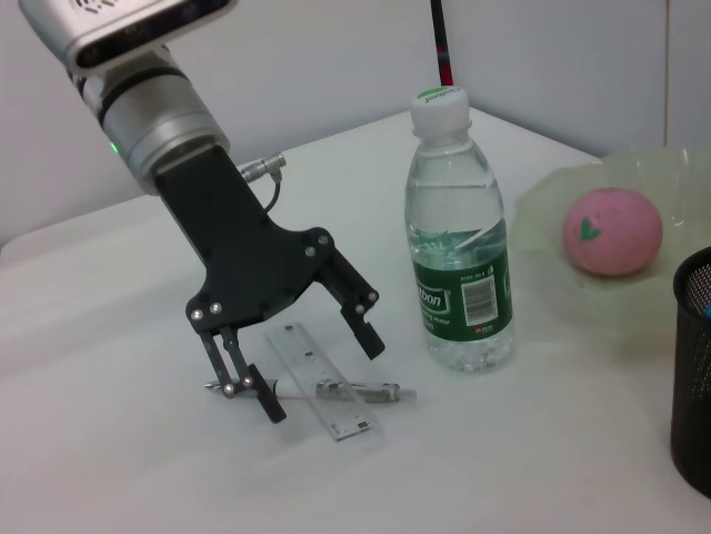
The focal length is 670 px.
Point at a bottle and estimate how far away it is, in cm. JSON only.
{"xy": [456, 225], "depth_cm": 38.5}
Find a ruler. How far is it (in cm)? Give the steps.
Pixel: (347, 417)
Endpoints: (302, 393), (336, 369)
Size in pixels = sqrt((336 - 302)^2 + (393 - 369)^2) = 42 px
True size: about 2.9 cm
Distance from the camera = focal length * true size / size in pixels = 670 * 2.9 / 42 = 46.3 cm
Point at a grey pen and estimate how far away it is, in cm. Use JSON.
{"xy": [376, 394], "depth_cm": 43.1}
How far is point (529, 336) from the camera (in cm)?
46.3
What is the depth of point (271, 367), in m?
0.487
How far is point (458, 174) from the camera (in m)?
0.377
